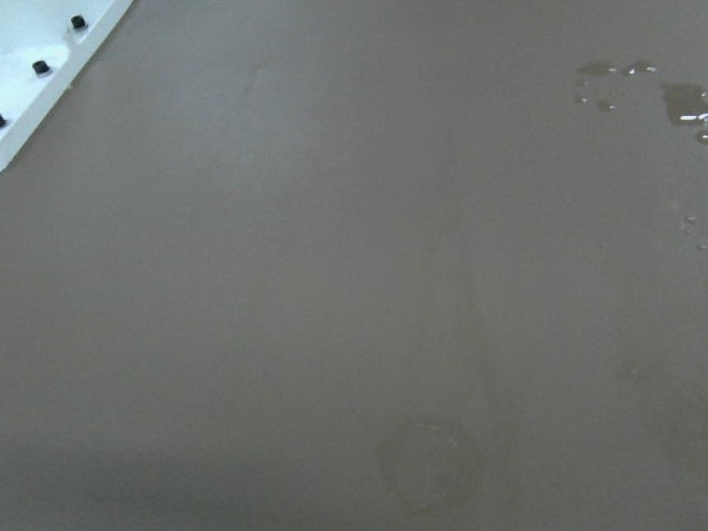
Camera-to-pixel <11, 180> range? Roughly is fine. Answer in a sentence. Its depth is about 0.38 m.
Camera-to-pixel <52, 198> range? Roughly is fine. Answer in a sentence. Its depth is about 0.36 m.
Camera-to-pixel <524, 435> range? Roughly is fine. Answer in a sentence. Its depth is about 0.22 m.
Camera-to-pixel <327, 383> range? Roughly is fine. Answer in a sentence. Its depth is about 0.25 m.
Camera-to-pixel <535, 307> range? Roughly is fine. Answer in a sentence. Its depth is about 0.26 m.
